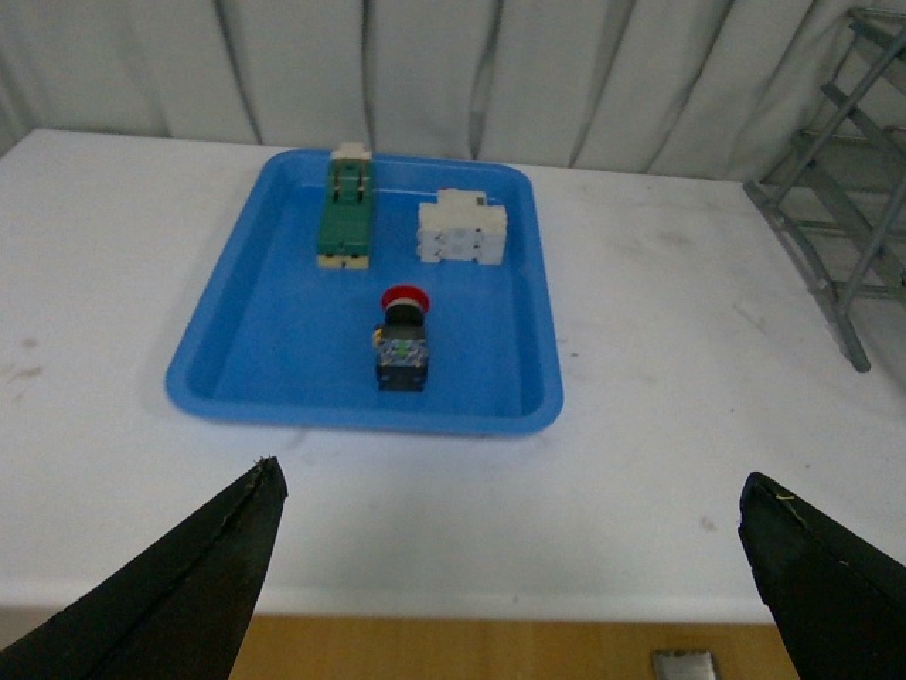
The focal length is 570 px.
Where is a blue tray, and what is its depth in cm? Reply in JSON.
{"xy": [271, 342], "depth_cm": 43.3}
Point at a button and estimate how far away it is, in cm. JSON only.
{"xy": [404, 342], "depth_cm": 39.9}
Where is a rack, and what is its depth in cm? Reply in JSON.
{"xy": [835, 186], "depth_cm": 52.3}
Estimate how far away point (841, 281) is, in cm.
51.4
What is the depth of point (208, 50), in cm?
54.0
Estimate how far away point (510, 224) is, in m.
0.538
